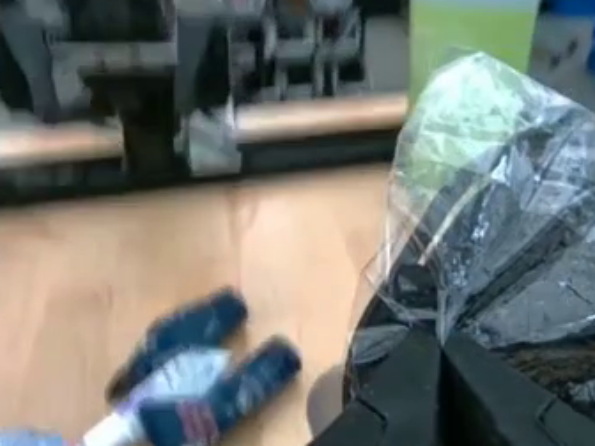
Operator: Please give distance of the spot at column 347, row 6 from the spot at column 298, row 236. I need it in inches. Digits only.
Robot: 70
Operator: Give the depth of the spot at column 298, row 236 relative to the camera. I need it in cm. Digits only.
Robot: 50
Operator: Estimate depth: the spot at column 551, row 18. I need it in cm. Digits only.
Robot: 319
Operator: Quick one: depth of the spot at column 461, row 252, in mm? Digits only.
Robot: 111
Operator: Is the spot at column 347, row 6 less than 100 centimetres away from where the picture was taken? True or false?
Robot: False.
